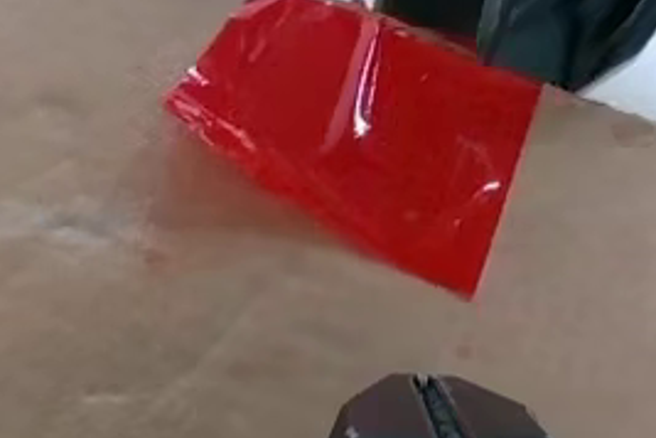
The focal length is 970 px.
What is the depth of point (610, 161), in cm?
13.6
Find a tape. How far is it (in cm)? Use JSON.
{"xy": [364, 136], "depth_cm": 11.8}
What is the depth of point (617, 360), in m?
0.12
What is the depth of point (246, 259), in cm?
11.9
